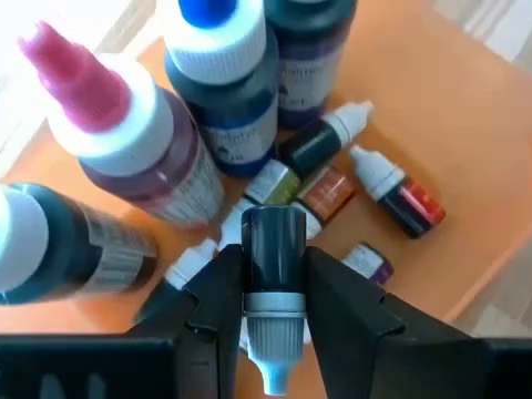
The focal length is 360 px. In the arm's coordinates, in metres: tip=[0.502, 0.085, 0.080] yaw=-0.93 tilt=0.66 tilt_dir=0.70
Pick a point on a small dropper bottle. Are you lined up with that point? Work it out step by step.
Small dropper bottle: pixel (273, 266)
Where the gripper would land if lowered straight down: (279, 265)
Error right in the image ≈ -0.002 m
Error up in the image ≈ -0.003 m
Image right, in the arm's axes = (cos(yaw), sin(yaw)) = (cos(-0.93), sin(-0.93)) = (0.598, -0.802)
Image up, in the arm's axes = (-sin(yaw), cos(yaw)) = (0.802, 0.598)
Move = error right · image right + error up · image up = -0.002 · (0.598, -0.802) + (-0.003) · (0.802, 0.598) = (-0.004, 0.000) m
New position = tip + move = (0.502, 0.085) + (-0.004, 0.000) = (0.498, 0.085) m
Length of the move = √((-0.004)² + 0.000²) = 0.004 m
Lined up (within 0.02 m)? 0.004 < 0.02, so yes
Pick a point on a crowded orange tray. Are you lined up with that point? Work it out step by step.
Crowded orange tray: pixel (510, 166)
Where the gripper would land if lowered straight down: (279, 265)
Error right in the image ≈ 0.112 m
Error up in the image ≈ 0.052 m
Image right, in the arm's axes = (cos(yaw), sin(yaw)) = (cos(-0.93), sin(-0.93)) = (0.598, -0.802)
Image up, in the arm's axes = (-sin(yaw), cos(yaw)) = (0.802, 0.598)
Move = error right · image right + error up · image up = 0.112 · (0.598, -0.802) + 0.052 · (0.802, 0.598) = (0.109, -0.059) m
New position = tip + move = (0.502, 0.085) + (0.109, -0.059) = (0.611, 0.026) m
Length of the move = √(0.109² + (-0.059)²) = 0.124 m
Lined up (within 0.02 m)? 0.124 ≥ 0.02, so no
